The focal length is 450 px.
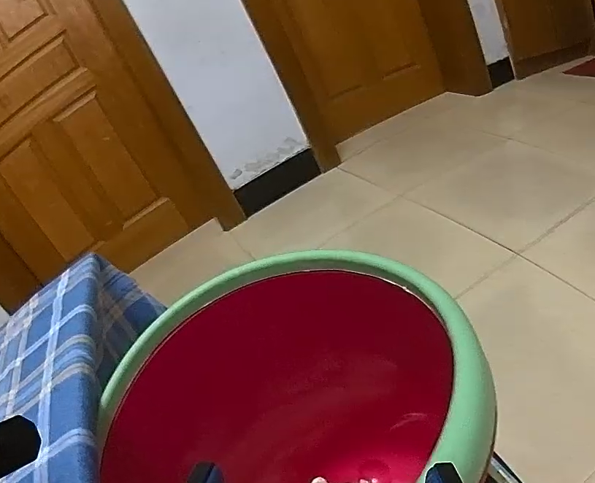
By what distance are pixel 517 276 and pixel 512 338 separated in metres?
0.19

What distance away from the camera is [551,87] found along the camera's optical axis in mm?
1798

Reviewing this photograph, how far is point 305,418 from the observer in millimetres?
350

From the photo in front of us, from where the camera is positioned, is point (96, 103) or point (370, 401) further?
point (96, 103)

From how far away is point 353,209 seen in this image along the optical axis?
1.46 meters

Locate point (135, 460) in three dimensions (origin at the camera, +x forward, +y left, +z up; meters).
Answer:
(0.263, 0.112, -0.140)

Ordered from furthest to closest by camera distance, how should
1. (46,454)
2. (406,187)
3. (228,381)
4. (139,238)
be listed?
(139,238)
(406,187)
(228,381)
(46,454)

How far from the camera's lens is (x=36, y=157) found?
154.8cm

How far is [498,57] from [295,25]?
97.2cm

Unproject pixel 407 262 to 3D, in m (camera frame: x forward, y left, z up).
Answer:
(1.129, -0.279, -0.048)

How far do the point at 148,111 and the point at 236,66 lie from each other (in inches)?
15.38

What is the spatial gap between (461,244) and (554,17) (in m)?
1.78

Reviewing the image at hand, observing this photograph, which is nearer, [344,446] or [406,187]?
[344,446]

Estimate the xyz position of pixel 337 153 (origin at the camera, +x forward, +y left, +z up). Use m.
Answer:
(1.810, -0.156, 0.361)

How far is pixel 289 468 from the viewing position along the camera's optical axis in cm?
36.4

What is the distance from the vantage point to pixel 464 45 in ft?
6.15

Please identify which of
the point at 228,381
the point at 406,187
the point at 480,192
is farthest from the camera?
the point at 406,187

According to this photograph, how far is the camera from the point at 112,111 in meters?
1.61

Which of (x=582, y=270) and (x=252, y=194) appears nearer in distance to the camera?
(x=582, y=270)

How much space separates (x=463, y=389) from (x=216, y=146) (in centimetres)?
155.5

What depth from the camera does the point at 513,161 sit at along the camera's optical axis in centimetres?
135.0

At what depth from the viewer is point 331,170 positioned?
5.896ft

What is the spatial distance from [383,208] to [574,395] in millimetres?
864
